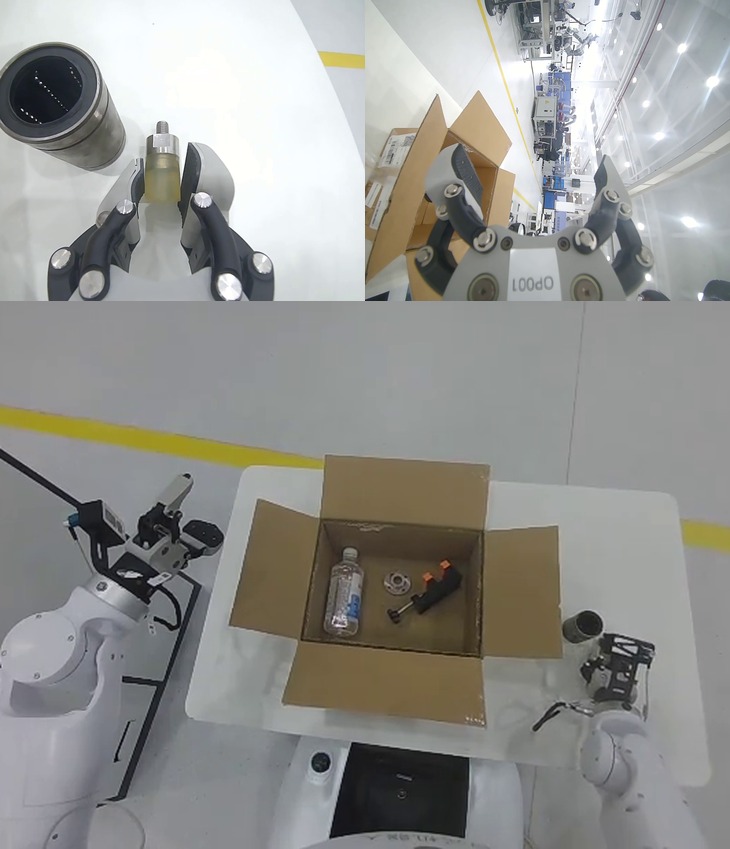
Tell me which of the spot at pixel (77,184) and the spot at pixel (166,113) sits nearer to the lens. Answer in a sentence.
The spot at pixel (77,184) is in front.
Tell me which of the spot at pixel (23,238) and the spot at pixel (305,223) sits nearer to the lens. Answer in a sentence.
The spot at pixel (23,238) is in front.
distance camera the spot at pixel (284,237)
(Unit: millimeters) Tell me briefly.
Roughly 139mm.
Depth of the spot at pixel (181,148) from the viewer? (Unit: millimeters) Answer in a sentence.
The depth is 145mm.
